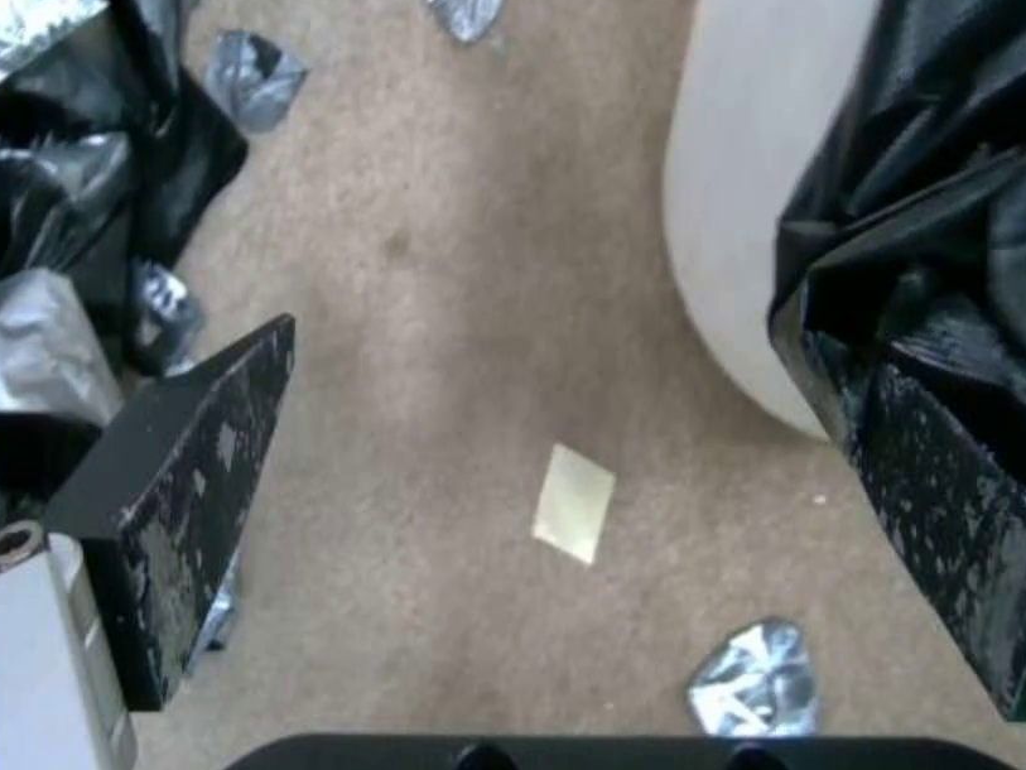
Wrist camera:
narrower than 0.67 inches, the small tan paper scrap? No.
